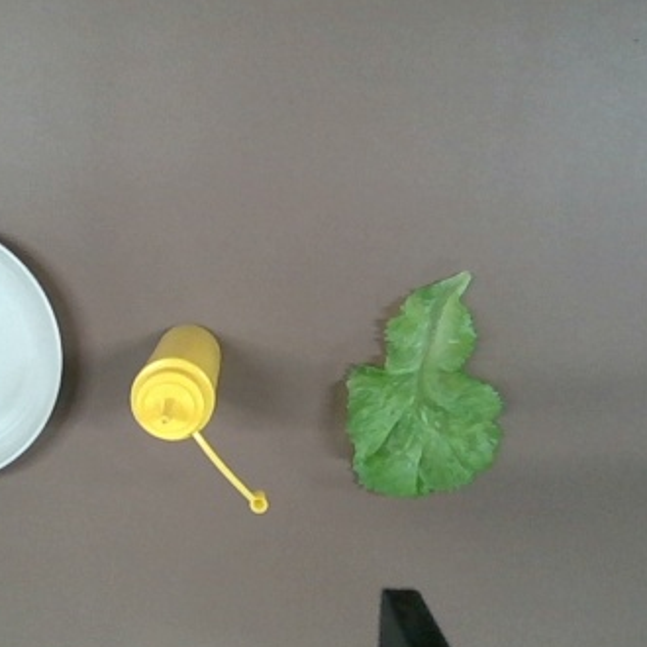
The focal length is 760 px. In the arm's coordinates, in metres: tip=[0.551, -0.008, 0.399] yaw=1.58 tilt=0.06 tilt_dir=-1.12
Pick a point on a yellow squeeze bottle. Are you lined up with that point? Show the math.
Yellow squeeze bottle: at (177, 385)
Spot straight below the gripper: (223, 335)
Offset right in the image ≈ -0.020 m
Offset up in the image ≈ -0.006 m
Image right, in the arm's axes = (cos(yaw), sin(yaw)) = (cos(1.58), sin(1.58)) = (-0.009, 1.000)
Image up, in the arm's axes = (-sin(yaw), cos(yaw)) = (-1.000, -0.009)
Move = offset right × image right + offset up × image up = -0.020 × (-0.009, 1.000) + (-0.006) × (-1.000, -0.009) = (0.006, -0.020) m
Target = tip + move = (0.551, -0.008) + (0.006, -0.020) = (0.557, -0.028) m
Distance to move = √(0.006² + (-0.020)²) = 0.021 m
Lined up (within 0.02 m)? 0.021 ≥ 0.02, so no
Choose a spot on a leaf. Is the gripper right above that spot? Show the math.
Leaf: at (426, 434)
Spot straight below the gripper: (223, 335)
Offset right in the image ≈ 0.147 m
Offset up in the image ≈ -0.071 m
Image right, in the arm's axes = (cos(yaw), sin(yaw)) = (cos(1.58), sin(1.58)) = (-0.009, 1.000)
Image up, in the arm's axes = (-sin(yaw), cos(yaw)) = (-1.000, -0.009)
Move = offset right × image right + offset up × image up = 0.147 × (-0.009, 1.000) + (-0.071) × (-1.000, -0.009) = (0.070, 0.148) m
Target = tip + move = (0.551, -0.008) + (0.070, 0.148) = (0.621, 0.140) m
Distance to move = √(0.070² + 0.148²) = 0.164 m
Lined up (within 0.02 m)? 0.164 ≥ 0.02, so no
